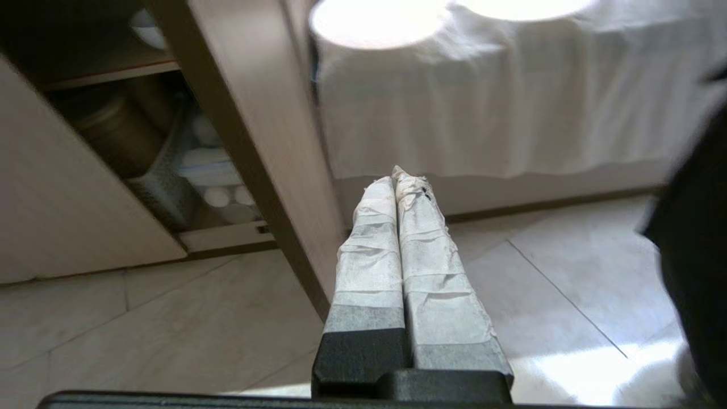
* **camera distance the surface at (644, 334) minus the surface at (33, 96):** 185 mm
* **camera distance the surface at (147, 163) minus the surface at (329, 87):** 235 mm
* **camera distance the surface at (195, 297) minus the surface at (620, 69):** 293 mm
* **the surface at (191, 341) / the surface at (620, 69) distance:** 1063 mm
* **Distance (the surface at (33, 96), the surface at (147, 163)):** 301 mm
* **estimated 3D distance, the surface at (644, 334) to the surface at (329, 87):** 821 mm
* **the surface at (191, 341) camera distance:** 866 mm
